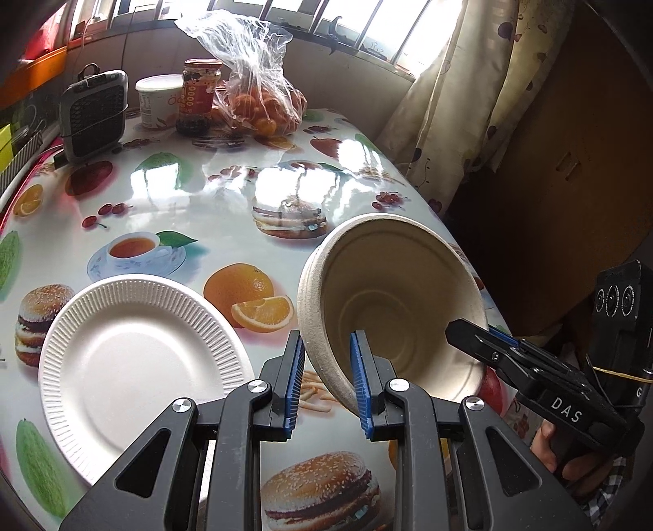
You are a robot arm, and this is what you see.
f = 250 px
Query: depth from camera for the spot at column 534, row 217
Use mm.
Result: 688 mm
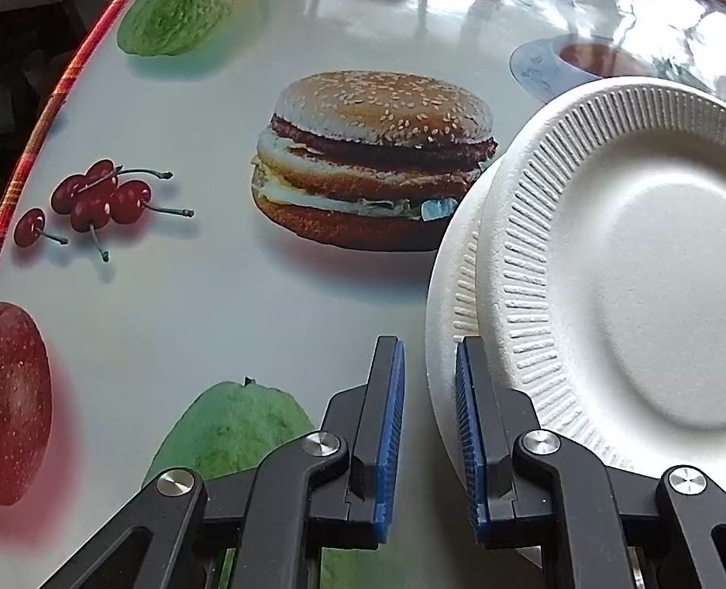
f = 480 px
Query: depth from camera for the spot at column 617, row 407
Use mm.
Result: 127 mm
